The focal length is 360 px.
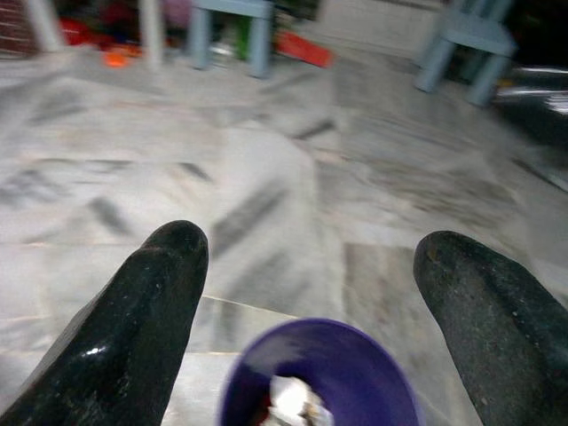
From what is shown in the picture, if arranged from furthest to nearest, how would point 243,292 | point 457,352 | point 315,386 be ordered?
1. point 243,292
2. point 315,386
3. point 457,352

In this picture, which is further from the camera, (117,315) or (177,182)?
(177,182)

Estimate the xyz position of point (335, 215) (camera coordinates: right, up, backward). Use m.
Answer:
(0.160, -0.009, -1.088)

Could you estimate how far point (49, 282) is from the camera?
0.84m

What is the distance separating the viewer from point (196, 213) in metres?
1.01

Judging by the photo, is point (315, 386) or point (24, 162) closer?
point (315, 386)

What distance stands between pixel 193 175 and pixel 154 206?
0.15 meters

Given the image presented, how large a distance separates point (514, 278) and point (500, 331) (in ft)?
0.04

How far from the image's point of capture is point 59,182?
992 millimetres

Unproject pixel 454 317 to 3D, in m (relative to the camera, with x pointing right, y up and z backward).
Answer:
(0.039, -0.024, -0.081)

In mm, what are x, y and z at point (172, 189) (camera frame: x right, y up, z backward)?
(-318, 65, -1043)

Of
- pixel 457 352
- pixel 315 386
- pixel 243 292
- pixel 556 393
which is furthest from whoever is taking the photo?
pixel 243 292

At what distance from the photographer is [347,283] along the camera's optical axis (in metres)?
0.96

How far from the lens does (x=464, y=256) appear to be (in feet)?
0.27

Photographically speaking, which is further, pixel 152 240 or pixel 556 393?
pixel 152 240

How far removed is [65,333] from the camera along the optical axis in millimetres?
61

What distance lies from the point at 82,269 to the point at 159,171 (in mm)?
349

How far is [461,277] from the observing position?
0.260 feet

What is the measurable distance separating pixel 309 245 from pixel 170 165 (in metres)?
0.48

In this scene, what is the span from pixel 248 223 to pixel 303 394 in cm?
47.6

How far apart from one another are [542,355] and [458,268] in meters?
0.03

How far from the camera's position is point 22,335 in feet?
2.53

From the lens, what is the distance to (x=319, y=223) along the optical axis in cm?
106.0
